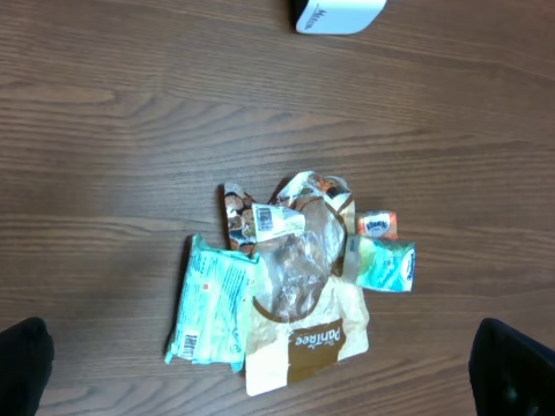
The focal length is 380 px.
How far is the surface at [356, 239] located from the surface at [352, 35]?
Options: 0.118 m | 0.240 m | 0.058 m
0.240 m
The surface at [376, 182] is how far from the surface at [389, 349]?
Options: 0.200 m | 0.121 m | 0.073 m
0.200 m
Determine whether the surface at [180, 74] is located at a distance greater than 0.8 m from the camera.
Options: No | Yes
No
